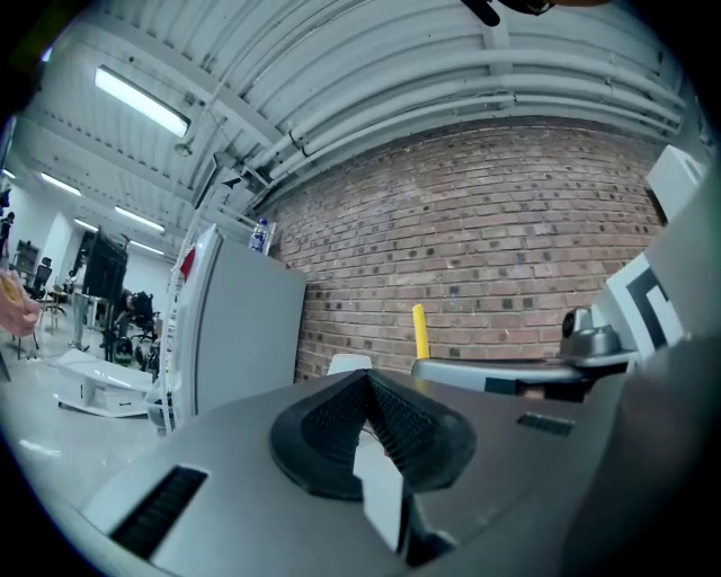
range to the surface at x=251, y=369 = 62.1 cm.
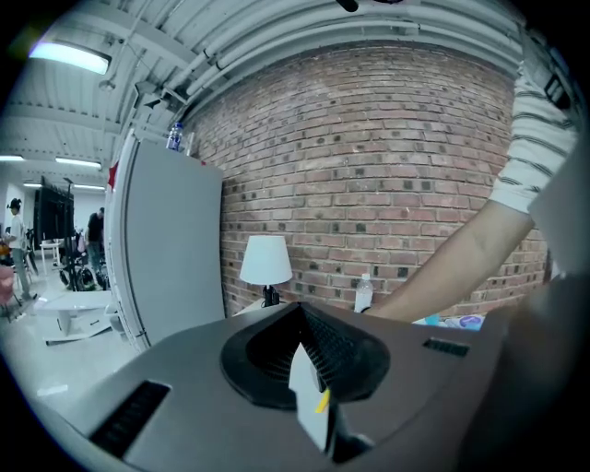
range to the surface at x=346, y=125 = 53.2 cm.
